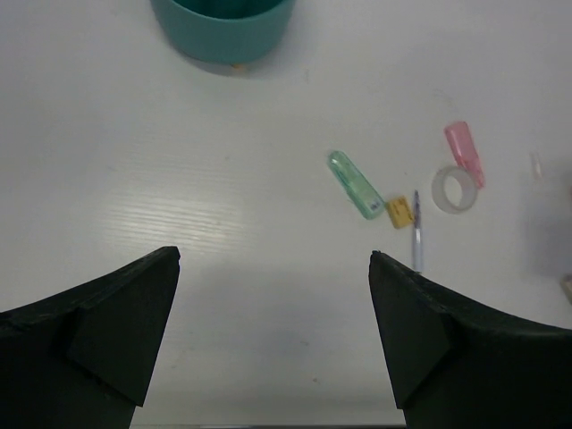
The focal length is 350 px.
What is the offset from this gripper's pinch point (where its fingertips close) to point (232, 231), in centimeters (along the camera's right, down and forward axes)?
(-4.9, -0.2, 21.7)

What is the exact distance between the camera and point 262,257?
369 mm

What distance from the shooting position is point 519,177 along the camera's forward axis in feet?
1.43

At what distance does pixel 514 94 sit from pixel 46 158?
0.55 m

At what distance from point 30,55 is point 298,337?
392 millimetres

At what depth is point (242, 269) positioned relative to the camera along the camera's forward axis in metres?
0.36

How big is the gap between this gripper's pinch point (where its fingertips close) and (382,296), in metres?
0.05

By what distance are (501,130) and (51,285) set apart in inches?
21.10

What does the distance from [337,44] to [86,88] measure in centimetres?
27.8

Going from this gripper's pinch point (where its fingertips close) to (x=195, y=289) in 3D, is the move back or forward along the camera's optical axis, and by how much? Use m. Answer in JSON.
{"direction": "forward", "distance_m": 0.205}

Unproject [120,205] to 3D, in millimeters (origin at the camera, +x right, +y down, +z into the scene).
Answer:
(-165, -13, 348)

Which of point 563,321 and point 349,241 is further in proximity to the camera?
point 563,321

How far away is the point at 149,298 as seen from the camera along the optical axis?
119 mm

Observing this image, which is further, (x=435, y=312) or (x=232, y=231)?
(x=232, y=231)

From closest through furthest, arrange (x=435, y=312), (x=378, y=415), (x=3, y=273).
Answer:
(x=435, y=312) < (x=3, y=273) < (x=378, y=415)

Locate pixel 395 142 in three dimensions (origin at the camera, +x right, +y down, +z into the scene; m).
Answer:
(0.128, -0.088, 0.409)

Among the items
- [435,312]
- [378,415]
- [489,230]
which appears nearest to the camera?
[435,312]

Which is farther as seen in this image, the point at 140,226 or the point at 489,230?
the point at 489,230

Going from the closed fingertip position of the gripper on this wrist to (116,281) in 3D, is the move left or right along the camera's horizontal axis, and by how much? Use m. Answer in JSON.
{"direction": "left", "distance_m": 0.044}

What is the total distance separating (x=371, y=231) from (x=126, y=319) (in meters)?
0.33

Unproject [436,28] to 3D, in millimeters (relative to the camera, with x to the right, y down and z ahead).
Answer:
(189, -238, 435)

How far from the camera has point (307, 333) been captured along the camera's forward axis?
0.37 metres

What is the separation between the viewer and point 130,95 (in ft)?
1.18

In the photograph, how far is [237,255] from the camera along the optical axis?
1.196 ft

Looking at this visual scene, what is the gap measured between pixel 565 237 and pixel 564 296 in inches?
2.91

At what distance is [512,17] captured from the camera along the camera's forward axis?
45.9 centimetres

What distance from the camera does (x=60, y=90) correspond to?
34.7cm
